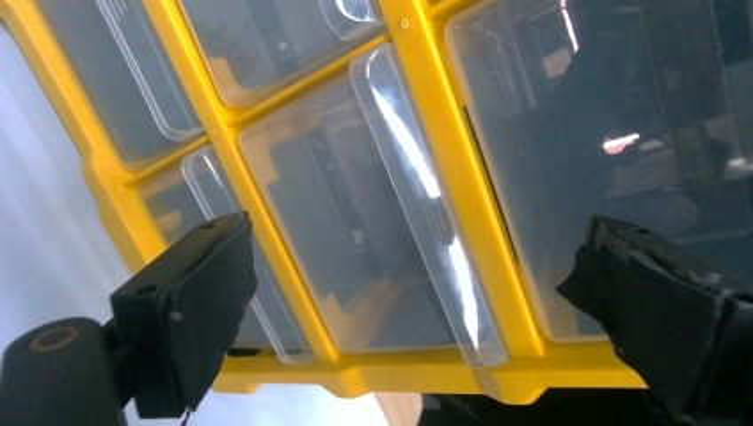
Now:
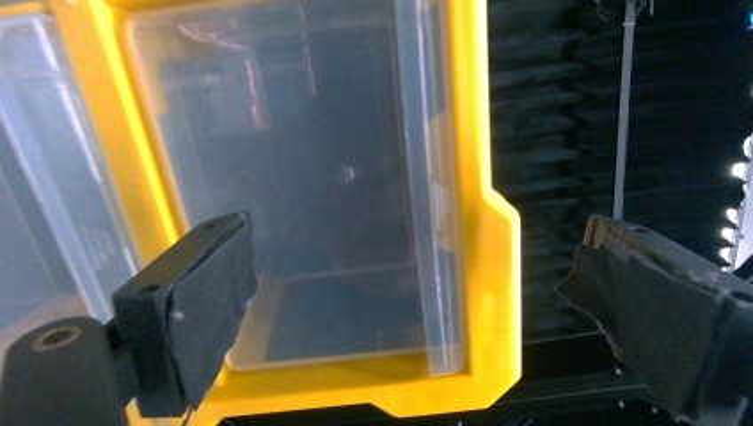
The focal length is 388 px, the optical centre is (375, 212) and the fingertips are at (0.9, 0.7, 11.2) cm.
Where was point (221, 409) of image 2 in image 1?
[544, 378]
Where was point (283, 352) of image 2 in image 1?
[590, 326]
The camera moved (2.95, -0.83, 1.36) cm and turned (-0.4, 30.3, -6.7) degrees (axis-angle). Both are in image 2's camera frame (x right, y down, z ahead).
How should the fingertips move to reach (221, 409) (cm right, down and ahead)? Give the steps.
In image 1: (544, 378)
Lens distortion: small
Corrected for the turn = (544, 378) rotated by (0.4, -30.3, 6.7) degrees = (311, 370)
Shift in x = 311 - 221 = 90 px
Pixels from centre = 311 - 375 = -64 px
Depth = (focal length * move right - pixels from centre * move ahead) / shift = (388 * 2.95 - (-64) * 1.36) / 90 = (1144.6 - (-87.04)) / 90 = 1231.64 / 90 = 13.7 cm
Right of the camera = (x - centre x) * depth / focal length = (221 - 375) * 13.7 / 388 = -5.4 cm
Down from the camera = (y - centre y) * depth / focal length = (409 - 212) * 13.7 / 388 = 7.0 cm
From the fingertips = (right, down, depth) - fingertips = (-5.4, 7.0, 13.7) - (0.9, 0.7, 11.2) = (-6.3, 6.3, 2.5) cm
Between the fingers? no
